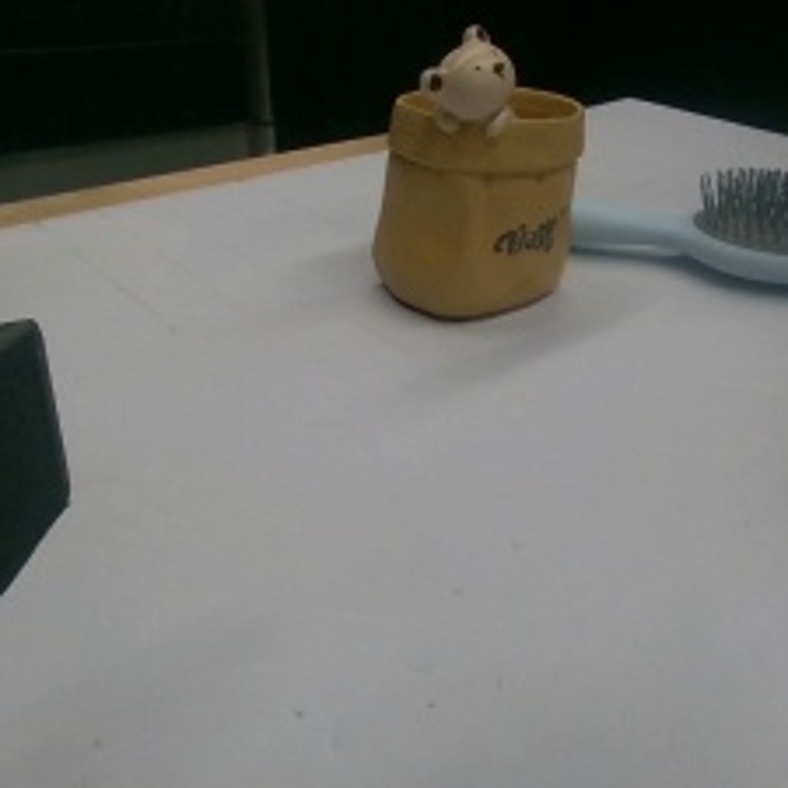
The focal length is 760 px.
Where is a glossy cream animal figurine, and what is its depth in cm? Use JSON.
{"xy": [467, 85], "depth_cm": 25.5}
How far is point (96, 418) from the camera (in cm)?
24.4
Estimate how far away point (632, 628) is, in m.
0.179
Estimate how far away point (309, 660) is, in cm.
16.8
